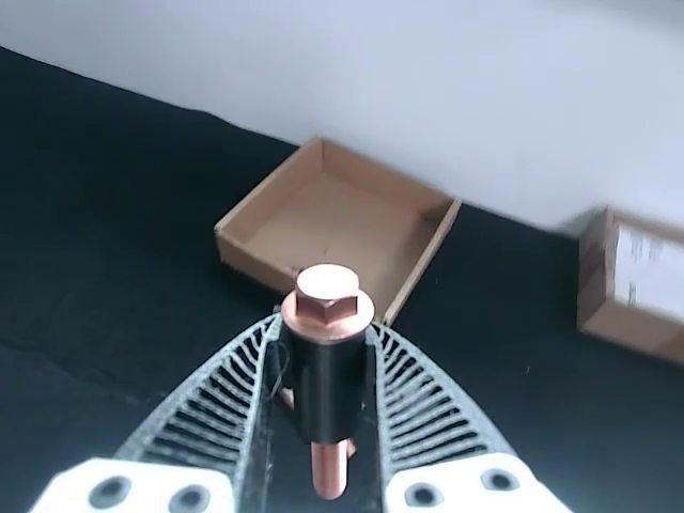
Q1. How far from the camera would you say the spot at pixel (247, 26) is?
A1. 45 cm

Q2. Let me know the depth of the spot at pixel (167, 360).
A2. 36 cm

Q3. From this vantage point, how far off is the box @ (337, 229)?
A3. 46 cm

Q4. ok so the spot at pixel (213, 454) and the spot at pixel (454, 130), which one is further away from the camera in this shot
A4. the spot at pixel (454, 130)

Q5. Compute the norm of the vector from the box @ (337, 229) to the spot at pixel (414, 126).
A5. 12 cm

